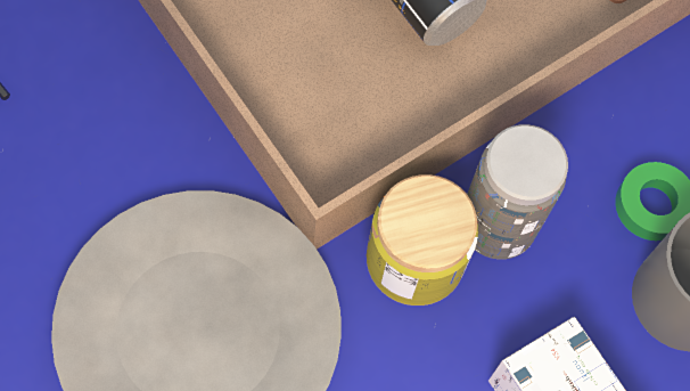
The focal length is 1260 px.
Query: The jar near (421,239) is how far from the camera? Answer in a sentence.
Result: I'd estimate 932 millimeters.
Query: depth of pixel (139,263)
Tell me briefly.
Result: Approximately 1009 millimeters.
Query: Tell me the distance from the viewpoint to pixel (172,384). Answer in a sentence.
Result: That's 978 millimeters.
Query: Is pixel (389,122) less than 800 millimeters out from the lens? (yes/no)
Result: no
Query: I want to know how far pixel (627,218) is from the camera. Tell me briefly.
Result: 1035 millimeters.
